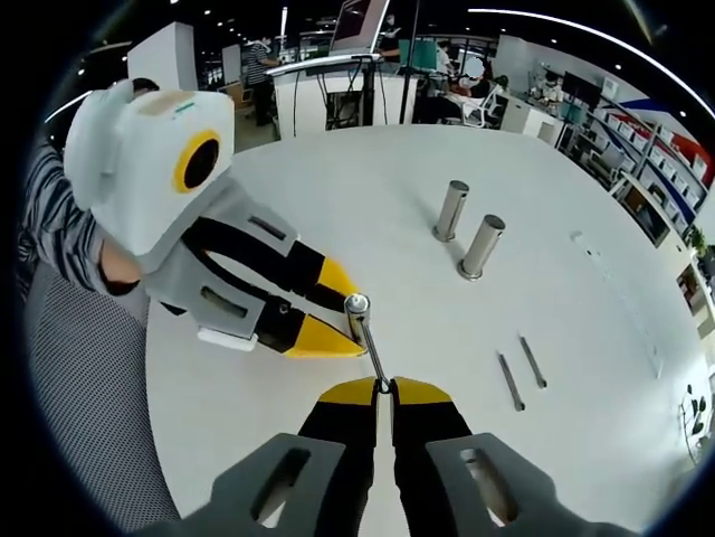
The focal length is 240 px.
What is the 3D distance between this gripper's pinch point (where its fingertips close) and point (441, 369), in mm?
61

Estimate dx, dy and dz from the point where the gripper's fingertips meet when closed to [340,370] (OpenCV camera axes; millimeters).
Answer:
(-27, 8, 33)

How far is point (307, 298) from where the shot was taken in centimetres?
14.1

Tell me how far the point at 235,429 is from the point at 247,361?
5.5 centimetres

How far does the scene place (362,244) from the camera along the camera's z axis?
23.5 cm

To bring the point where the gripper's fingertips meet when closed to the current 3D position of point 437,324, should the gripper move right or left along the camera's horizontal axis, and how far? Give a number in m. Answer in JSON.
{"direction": "right", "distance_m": 0.048}

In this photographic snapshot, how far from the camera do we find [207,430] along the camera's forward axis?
0.380 feet

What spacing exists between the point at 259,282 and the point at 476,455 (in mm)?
208

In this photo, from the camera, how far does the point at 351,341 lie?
13.6cm

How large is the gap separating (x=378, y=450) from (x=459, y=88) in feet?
8.472

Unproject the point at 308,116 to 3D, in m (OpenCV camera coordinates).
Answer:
(-0.510, -1.252, 1.544)

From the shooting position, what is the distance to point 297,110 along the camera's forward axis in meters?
1.473

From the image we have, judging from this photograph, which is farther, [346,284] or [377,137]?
[377,137]

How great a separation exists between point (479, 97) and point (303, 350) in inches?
99.35

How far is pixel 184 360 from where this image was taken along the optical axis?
0.146m

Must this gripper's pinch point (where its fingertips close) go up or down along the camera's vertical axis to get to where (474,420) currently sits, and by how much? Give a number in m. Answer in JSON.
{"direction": "down", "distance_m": 0.044}

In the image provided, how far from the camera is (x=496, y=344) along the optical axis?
0.572 feet

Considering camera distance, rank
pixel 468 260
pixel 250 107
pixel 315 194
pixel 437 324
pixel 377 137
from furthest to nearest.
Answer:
pixel 250 107, pixel 377 137, pixel 315 194, pixel 468 260, pixel 437 324

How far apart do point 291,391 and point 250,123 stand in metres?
4.002

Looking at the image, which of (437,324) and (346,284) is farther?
(437,324)

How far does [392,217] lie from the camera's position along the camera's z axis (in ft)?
0.862

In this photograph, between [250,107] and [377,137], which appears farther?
[250,107]

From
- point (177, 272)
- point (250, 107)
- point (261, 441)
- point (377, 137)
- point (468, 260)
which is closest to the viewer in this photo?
point (177, 272)

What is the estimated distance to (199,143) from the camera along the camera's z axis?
0.058 m

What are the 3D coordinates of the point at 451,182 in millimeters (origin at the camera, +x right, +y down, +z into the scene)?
(74, -85, 202)

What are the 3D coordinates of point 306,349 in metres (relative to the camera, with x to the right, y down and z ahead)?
(-0.034, 0.040, 0.116)

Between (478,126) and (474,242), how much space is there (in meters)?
2.365
